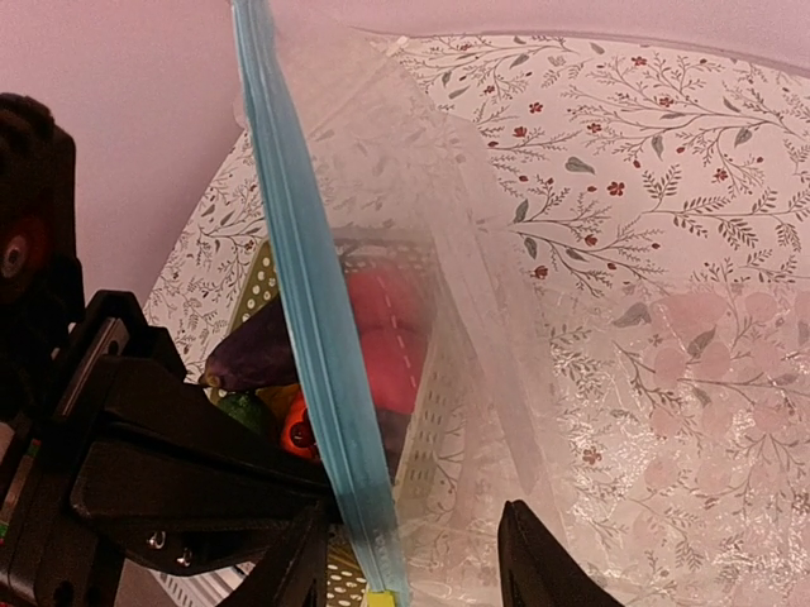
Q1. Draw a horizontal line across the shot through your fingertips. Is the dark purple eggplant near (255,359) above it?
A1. yes

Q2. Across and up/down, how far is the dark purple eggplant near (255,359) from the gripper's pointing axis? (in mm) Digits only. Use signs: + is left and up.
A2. [+121, -95]

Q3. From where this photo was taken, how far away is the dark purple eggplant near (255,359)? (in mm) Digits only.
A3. 328

